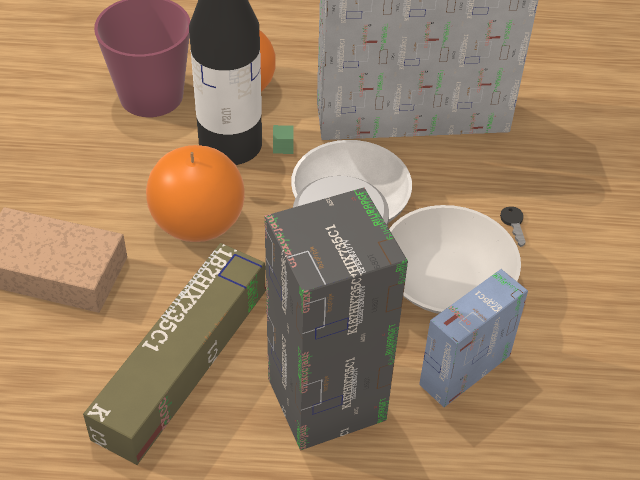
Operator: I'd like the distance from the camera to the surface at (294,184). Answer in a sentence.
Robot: I'd estimate 95.6 centimetres.
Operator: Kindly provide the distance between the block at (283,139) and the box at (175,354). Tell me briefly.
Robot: Looks like 26.8 centimetres.
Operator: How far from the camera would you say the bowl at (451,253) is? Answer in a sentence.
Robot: Its depth is about 94.0 centimetres.
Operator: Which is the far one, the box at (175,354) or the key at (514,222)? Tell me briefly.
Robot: The key, I'd say.
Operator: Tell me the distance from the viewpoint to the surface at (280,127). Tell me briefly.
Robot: Depth: 101.5 centimetres.
